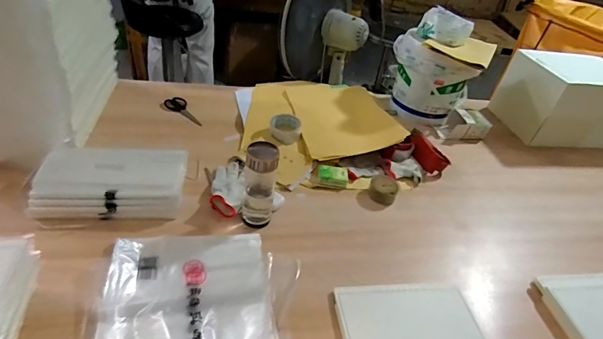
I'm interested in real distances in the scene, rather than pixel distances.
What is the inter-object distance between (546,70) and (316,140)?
0.770 meters

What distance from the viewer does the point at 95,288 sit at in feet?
2.264

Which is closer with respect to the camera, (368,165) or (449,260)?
(449,260)

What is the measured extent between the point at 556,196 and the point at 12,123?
137.9 centimetres

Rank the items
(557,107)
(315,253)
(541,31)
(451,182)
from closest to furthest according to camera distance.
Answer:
(315,253) → (451,182) → (557,107) → (541,31)

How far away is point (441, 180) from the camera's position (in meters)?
1.068

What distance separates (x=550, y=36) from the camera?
186.2 centimetres

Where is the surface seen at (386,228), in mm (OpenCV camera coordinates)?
(199, 136, 898)

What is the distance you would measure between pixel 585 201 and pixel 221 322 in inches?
39.91

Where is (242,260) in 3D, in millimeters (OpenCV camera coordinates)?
(-117, 179, 762)

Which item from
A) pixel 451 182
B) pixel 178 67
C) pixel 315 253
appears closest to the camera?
pixel 315 253

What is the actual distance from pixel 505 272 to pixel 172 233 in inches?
28.28

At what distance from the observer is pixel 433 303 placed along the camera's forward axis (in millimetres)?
727

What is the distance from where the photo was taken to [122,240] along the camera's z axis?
72.6 cm

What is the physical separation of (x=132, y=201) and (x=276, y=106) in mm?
548

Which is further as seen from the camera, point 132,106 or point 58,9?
point 132,106

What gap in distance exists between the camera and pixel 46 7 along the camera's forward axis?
2.388 ft

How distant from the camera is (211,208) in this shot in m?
0.868

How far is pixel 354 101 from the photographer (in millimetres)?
1259

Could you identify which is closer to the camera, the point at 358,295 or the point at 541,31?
the point at 358,295

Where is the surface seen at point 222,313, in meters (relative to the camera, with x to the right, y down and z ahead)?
(-0.133, 0.241, 0.647)

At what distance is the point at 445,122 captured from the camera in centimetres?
127.7

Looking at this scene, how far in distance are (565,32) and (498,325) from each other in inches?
65.82
